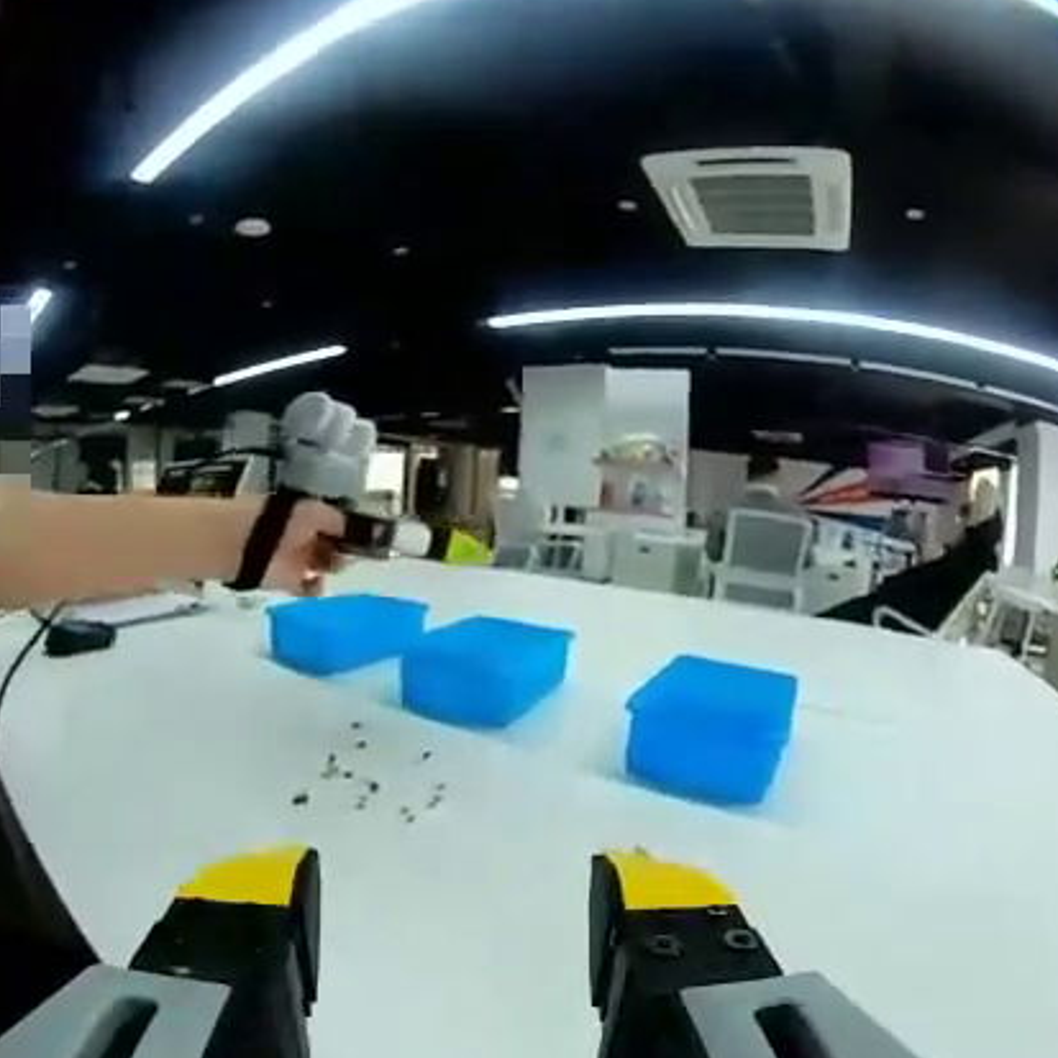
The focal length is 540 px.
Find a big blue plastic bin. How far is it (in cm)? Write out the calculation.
Position in the image: (365, 636)
Endpoints: (273, 642), (424, 624)
Apparent span = √((424 − 273)² + (642 − 624)²) = 152 px
True span ≈ 17.7 cm
Distance from the camera = focal length × true span ÷ apparent span = 540 × 17.7 ÷ 152 = 62.9 cm
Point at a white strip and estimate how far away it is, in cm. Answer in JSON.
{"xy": [626, 308], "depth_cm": 337.7}
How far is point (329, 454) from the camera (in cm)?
37.3
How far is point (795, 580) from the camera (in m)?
2.335
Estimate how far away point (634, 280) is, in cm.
301.6
